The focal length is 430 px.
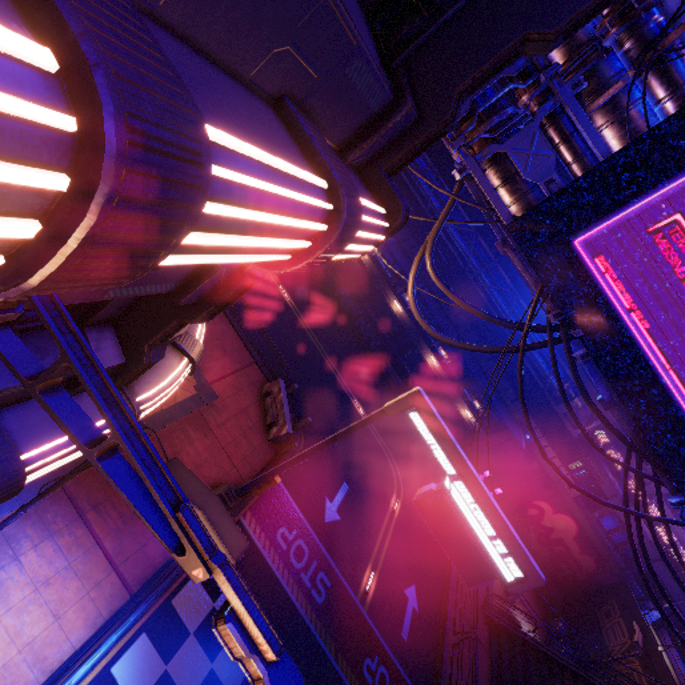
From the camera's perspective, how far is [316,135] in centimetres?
282

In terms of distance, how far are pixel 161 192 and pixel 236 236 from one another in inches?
29.7

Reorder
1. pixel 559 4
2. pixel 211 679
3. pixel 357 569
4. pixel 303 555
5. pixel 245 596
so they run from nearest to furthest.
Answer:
pixel 245 596, pixel 559 4, pixel 211 679, pixel 303 555, pixel 357 569

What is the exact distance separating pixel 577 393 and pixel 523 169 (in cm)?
2624

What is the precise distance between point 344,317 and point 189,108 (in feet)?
97.7

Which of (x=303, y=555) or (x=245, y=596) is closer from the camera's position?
(x=245, y=596)

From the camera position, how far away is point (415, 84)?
404cm

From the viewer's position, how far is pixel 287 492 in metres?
15.9

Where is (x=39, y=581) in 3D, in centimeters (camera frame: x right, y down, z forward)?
(-591, 466, 827)

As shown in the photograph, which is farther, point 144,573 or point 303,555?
point 303,555

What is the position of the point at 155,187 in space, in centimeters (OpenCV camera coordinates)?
(-51, -42, 115)

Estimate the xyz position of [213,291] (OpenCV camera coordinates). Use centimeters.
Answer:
(-156, -62, 514)

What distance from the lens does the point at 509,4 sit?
3.70m

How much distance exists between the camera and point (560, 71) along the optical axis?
9634 mm

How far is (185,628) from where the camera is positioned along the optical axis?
1030 cm

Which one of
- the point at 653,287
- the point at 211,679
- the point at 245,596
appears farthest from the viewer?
the point at 211,679

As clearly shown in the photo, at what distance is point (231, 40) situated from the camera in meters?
2.04

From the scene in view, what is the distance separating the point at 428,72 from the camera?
3987 millimetres

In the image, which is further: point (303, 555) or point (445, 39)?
point (303, 555)

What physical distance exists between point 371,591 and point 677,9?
61.8ft

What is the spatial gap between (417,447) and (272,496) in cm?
1633

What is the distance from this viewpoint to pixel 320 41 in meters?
2.44

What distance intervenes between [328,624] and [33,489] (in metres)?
10.1
